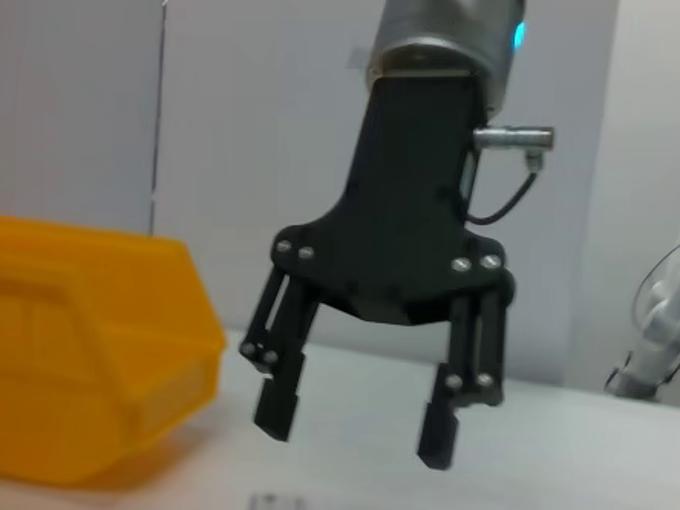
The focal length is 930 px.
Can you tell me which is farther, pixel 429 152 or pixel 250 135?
pixel 250 135

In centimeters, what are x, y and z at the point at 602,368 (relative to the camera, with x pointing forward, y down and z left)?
(254.4, 30.6, -70.4)

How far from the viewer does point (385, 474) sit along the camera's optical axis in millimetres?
552

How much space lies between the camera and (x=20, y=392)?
46.5 cm

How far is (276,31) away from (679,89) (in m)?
1.828

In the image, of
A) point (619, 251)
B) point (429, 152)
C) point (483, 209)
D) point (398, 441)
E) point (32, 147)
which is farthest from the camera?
point (619, 251)

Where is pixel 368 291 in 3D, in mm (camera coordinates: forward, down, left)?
(381, 15, -12)

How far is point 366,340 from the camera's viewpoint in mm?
863

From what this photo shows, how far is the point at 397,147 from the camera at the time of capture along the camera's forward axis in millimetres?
402

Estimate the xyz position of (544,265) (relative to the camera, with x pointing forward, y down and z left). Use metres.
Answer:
(0.818, 0.010, -0.177)

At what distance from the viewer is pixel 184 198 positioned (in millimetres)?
895

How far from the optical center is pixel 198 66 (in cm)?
87.5

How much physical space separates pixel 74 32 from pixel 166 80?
5.45 inches

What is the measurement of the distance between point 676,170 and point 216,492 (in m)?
2.185

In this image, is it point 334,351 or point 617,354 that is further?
point 617,354

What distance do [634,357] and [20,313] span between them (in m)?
1.802

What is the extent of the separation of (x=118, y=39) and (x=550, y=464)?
509 millimetres

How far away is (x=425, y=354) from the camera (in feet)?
2.792

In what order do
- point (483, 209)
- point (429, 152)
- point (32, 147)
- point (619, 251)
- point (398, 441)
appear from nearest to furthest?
point (429, 152)
point (398, 441)
point (32, 147)
point (483, 209)
point (619, 251)

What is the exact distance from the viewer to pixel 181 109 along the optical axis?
884 mm

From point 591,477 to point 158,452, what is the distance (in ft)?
0.881

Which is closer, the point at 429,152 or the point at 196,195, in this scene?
the point at 429,152

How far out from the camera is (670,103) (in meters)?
2.433
